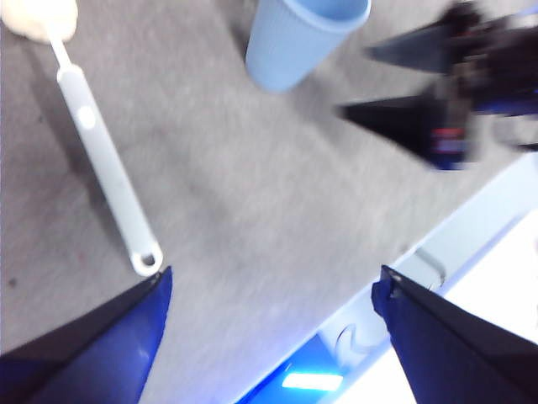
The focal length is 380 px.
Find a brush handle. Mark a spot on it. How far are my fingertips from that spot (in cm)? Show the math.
Where the fingertips would meet: pixel (278, 294), depth ≈ 12.3 cm
Brush handle: pixel (139, 239), depth ≈ 28.8 cm
Forward = object depth - fingertip depth = 28.8 - 12.3 = 16.5 cm
Right of the fingertips ≈ -10.3 cm
Down from the fingertips ≈ -0.2 cm
Straight-line distance = √(forward² + right² + down²) = √(16.5² + (-10.3)² + (-0.2)²) = 19.5 cm
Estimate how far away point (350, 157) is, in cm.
38.5
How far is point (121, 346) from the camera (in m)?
0.08
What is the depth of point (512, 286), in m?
0.42
